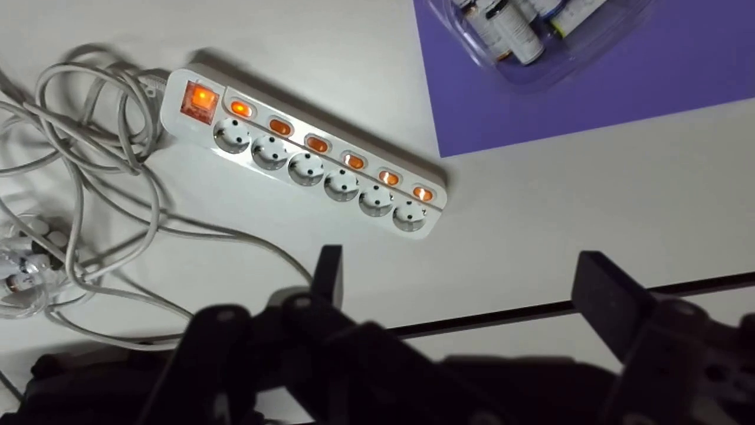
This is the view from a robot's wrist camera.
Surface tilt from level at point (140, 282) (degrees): 0
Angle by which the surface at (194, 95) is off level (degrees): 6
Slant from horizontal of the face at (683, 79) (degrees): 1
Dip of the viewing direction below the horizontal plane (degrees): 63
